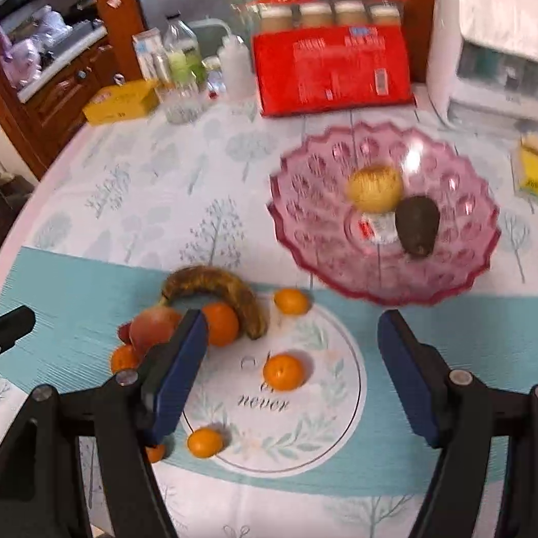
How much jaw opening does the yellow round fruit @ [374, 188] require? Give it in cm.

About 7.1 cm

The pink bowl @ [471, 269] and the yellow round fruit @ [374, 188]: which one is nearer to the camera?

The pink bowl

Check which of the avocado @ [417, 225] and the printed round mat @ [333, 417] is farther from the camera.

The avocado

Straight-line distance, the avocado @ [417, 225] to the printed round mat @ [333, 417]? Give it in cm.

About 22.7 cm

